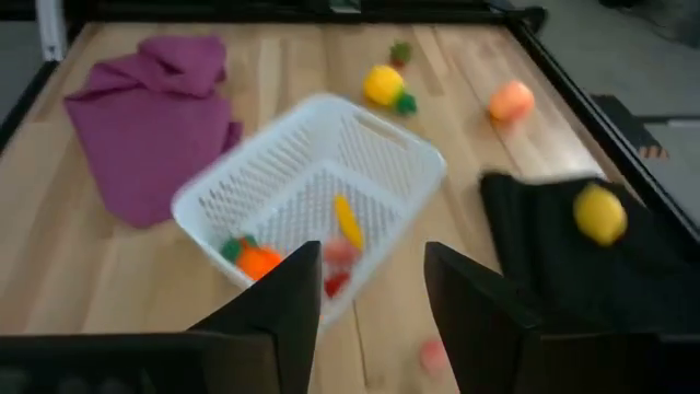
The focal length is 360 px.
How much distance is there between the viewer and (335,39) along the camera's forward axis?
0.581 meters

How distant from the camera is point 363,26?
2.014 ft

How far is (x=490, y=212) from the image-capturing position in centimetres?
37.6

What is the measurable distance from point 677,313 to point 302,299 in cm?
39.3

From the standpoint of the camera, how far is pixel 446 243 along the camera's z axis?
1.177 ft

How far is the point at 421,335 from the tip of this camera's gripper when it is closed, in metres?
0.223

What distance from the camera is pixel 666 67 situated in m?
2.474

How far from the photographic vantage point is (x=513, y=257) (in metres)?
0.343

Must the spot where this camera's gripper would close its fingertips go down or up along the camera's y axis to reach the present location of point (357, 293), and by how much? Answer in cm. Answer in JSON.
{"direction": "down", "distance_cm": 6.8}

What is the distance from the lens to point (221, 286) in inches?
12.34

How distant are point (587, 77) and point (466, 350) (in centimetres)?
283.2

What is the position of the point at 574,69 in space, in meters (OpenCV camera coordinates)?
(1.507, -0.851, 2.355)

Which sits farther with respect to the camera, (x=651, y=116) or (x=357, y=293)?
(x=651, y=116)

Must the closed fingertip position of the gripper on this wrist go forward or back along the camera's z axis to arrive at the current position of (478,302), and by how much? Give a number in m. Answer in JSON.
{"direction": "back", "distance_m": 0.033}

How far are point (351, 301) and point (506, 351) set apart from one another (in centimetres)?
25.9

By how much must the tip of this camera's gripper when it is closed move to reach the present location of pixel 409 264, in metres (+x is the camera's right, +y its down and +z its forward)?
(0.047, 0.046, 0.232)

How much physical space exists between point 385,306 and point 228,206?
0.165 metres

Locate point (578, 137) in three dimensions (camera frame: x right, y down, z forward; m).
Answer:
(0.312, -0.081, 0.480)

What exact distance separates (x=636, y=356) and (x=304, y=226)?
32.2 centimetres

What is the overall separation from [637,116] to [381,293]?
2.515 meters

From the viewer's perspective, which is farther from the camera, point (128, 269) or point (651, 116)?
point (651, 116)

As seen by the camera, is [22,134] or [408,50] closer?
[22,134]

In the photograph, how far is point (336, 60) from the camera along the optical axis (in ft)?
1.783

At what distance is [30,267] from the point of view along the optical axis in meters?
0.308

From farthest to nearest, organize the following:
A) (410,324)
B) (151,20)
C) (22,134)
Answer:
(151,20) > (22,134) > (410,324)

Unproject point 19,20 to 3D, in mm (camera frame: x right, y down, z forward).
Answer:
(-500, -267, 536)

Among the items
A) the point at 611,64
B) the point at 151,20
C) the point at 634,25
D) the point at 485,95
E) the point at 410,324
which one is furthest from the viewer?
the point at 634,25
